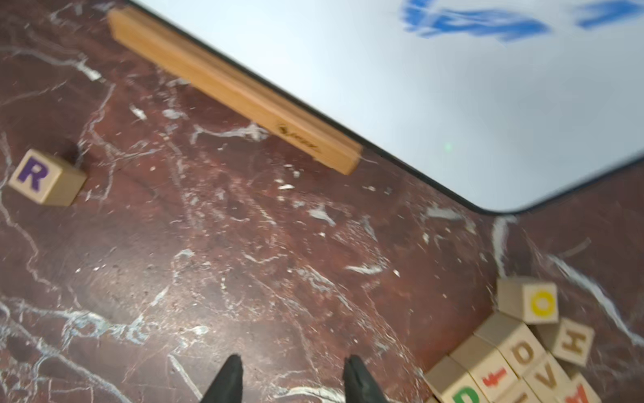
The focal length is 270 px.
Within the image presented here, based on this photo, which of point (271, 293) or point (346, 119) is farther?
point (271, 293)

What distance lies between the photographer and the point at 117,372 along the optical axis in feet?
0.70

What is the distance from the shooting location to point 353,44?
0.516ft

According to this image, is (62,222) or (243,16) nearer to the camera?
(243,16)

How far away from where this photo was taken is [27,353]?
7.92 inches

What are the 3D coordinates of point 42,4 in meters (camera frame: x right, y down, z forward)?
(-0.245, -0.161, 0.220)

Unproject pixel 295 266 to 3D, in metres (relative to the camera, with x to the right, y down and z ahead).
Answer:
(-0.025, 0.054, 0.243)

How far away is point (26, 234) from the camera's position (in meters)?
0.21

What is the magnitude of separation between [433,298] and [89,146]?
1.091 feet

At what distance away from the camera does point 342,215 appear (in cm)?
25.3

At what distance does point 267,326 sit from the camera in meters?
0.24

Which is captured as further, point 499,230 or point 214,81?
point 499,230

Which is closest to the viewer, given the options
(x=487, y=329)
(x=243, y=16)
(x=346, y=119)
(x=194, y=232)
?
(x=243, y=16)

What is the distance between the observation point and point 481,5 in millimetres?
129

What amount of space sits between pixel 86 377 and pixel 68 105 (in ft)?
0.72

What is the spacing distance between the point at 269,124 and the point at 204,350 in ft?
0.61

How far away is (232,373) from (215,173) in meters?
0.19

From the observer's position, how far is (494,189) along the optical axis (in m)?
0.20

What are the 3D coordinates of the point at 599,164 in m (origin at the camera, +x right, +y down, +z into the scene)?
(0.145, -0.018, 0.162)

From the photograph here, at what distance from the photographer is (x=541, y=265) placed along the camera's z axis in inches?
11.04

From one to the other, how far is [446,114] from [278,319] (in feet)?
0.64

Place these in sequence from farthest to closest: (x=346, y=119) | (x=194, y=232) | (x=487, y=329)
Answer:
(x=487, y=329)
(x=194, y=232)
(x=346, y=119)

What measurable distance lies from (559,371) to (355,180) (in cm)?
22.1
